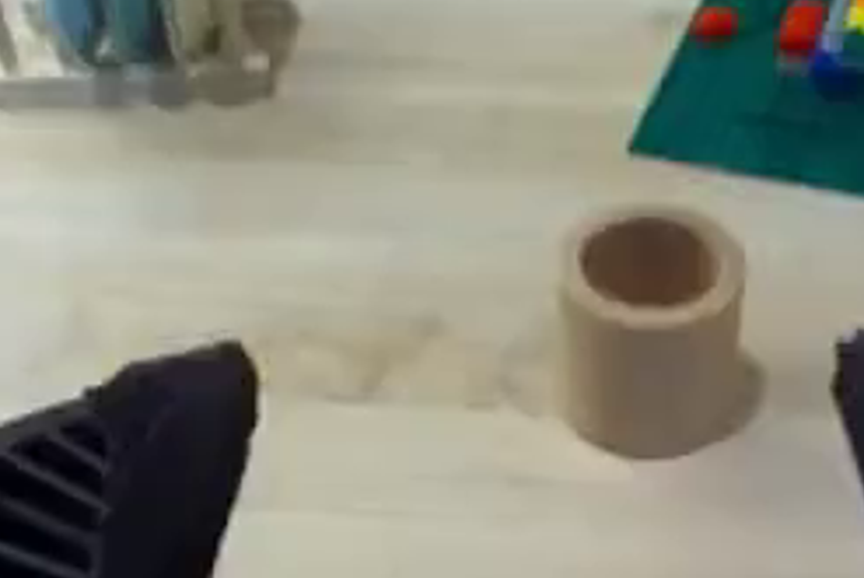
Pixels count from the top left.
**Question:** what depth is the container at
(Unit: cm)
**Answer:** 37.1cm.

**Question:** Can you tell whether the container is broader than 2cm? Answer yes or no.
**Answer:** Yes.

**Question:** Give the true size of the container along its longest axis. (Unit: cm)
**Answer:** 7.9cm.

